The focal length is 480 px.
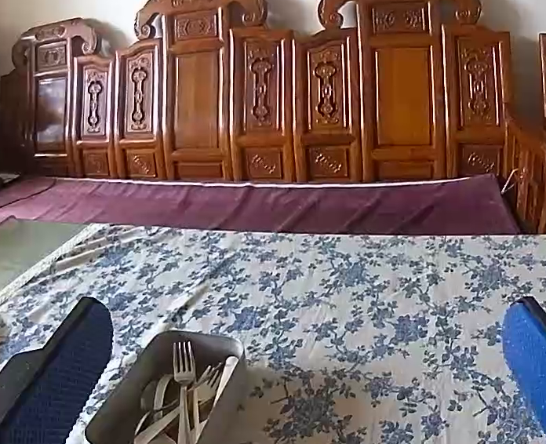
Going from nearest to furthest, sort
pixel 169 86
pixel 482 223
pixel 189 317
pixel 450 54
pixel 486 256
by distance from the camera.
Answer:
1. pixel 189 317
2. pixel 486 256
3. pixel 482 223
4. pixel 450 54
5. pixel 169 86

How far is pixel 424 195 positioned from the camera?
1.312 metres

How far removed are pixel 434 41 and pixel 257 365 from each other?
3.861 feet

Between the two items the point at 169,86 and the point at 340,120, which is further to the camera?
the point at 169,86

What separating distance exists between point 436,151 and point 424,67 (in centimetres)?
26.8

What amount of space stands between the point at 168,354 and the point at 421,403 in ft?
1.036

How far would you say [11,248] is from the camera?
990mm

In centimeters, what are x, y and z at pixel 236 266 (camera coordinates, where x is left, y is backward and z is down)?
(6.5, -85.4, 7.9)

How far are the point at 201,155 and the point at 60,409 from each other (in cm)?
161.7

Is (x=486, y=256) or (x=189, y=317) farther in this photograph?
(x=486, y=256)

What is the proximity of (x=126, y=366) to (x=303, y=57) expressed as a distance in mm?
1186

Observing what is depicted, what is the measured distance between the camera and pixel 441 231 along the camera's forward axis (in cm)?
110.4

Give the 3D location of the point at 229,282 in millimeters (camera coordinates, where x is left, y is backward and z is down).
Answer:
(73, -801, 102)

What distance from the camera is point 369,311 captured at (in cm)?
68.4

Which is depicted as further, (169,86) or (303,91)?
(169,86)

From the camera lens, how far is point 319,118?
1.517 m

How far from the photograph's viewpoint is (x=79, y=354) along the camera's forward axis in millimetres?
100

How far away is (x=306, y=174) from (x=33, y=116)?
48.96 inches

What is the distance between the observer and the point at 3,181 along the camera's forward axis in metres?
1.834

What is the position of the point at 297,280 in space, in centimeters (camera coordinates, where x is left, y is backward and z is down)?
(-4.0, -78.9, 9.6)

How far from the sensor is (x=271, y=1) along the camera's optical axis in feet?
4.993

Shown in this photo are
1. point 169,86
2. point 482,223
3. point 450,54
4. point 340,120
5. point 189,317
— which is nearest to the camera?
point 189,317

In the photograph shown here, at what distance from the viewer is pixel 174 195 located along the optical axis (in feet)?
5.016
